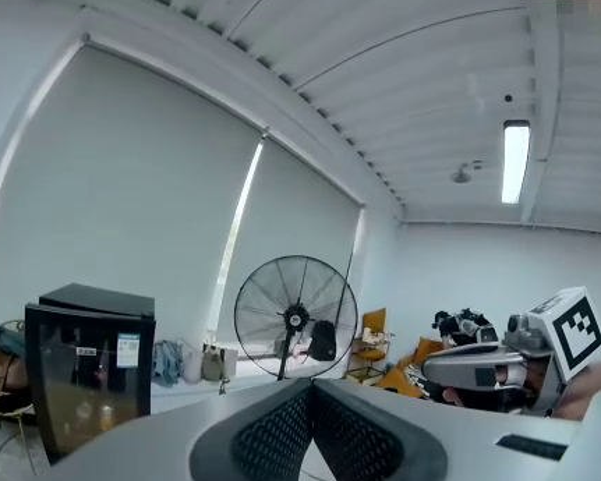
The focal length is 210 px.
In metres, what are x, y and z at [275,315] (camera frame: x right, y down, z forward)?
(-0.161, 0.465, 1.254)

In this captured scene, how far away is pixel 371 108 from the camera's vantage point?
1.755 m

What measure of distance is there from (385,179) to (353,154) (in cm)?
75.7

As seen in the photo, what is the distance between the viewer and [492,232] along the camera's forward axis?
8.408 feet

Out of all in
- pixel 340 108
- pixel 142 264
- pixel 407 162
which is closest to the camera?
pixel 142 264

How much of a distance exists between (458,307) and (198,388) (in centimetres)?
333.6

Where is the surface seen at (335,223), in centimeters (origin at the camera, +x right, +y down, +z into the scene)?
(42.8, -21.3, 260.5)

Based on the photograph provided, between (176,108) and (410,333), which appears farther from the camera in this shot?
(410,333)

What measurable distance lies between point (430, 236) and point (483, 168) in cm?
154.8

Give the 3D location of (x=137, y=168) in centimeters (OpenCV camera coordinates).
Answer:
(-108.6, -51.7, 123.7)

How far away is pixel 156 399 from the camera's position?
103.3 cm

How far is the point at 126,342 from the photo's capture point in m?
0.477

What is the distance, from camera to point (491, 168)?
1808mm

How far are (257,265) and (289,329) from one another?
2.597 ft

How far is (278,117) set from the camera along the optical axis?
71.92 inches

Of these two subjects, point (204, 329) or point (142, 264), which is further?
point (204, 329)

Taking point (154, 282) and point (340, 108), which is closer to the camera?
point (154, 282)

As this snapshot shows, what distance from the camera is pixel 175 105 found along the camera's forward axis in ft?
4.494

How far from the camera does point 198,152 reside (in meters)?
1.525

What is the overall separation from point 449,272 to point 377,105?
258.3 cm

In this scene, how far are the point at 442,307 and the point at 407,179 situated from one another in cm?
195.6

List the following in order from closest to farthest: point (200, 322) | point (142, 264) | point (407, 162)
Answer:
point (142, 264) < point (200, 322) < point (407, 162)

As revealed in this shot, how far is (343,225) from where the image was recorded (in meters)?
2.729
